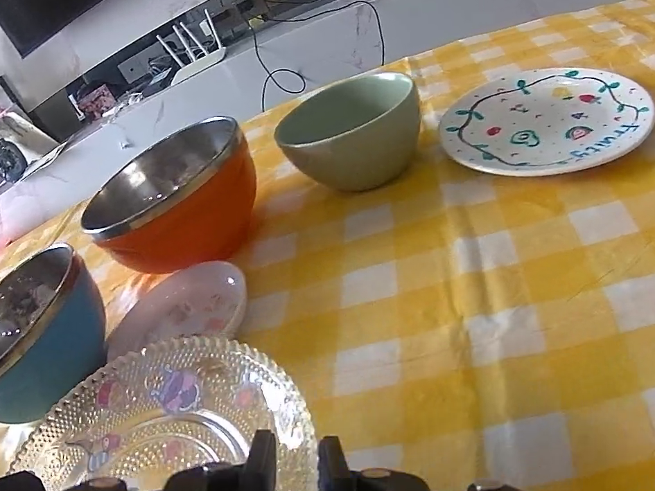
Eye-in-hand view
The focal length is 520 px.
### Is the width of the orange bowl at (176, 208) smaller than 5.3 centimetres?
No

### In the picture, is the orange bowl at (176, 208) further left or further right than the painted plate at (549, 121)?
Left

### Quick one: in the image, is the green bowl at (349, 136) right of the orange bowl at (176, 208) or left of it?
Right

### For reaching the orange bowl at (176, 208), does the painted plate at (549, 121) go up or down in the picture?
Down

